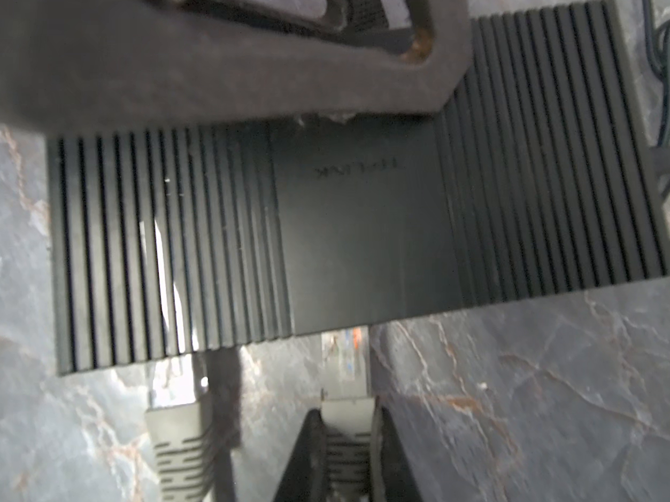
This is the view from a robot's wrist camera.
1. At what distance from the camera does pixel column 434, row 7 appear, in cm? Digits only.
6.2
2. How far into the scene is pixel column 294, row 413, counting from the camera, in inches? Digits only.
4.2
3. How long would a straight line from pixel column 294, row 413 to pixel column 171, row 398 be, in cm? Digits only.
3.3
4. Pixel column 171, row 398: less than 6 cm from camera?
Nope
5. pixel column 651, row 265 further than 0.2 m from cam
Nope
